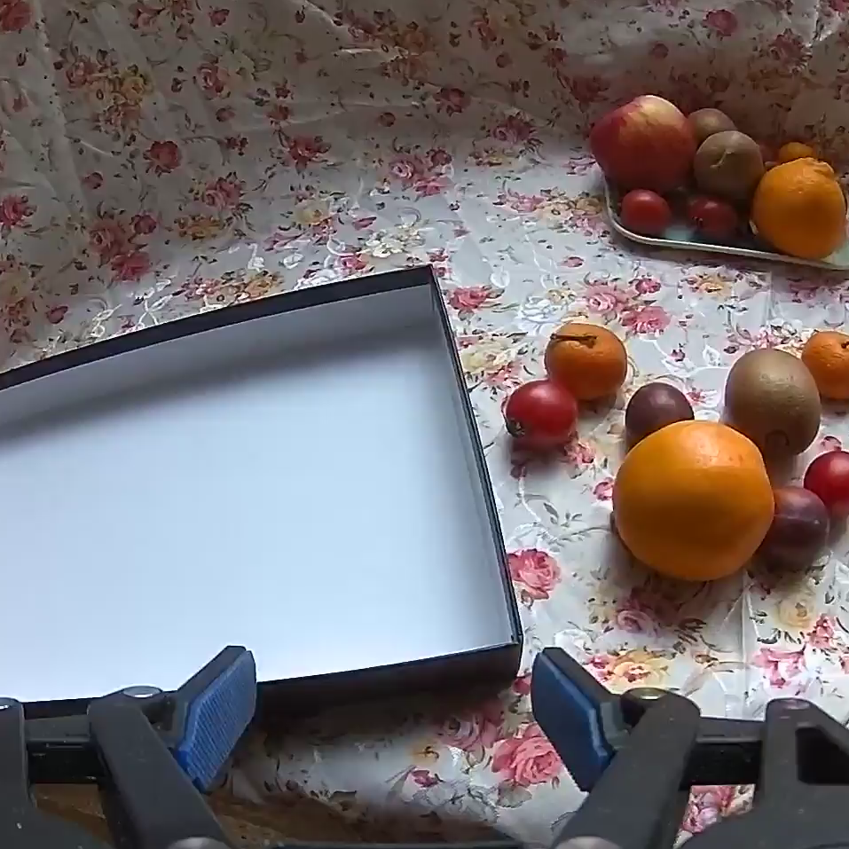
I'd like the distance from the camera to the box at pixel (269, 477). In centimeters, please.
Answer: Approximately 32.6 centimeters.
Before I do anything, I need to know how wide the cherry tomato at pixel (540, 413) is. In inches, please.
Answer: Approximately 1.4 inches.
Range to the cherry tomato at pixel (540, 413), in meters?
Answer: Approximately 0.299 meters.
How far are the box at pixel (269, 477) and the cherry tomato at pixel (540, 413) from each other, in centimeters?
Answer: Approximately 13.5 centimeters.
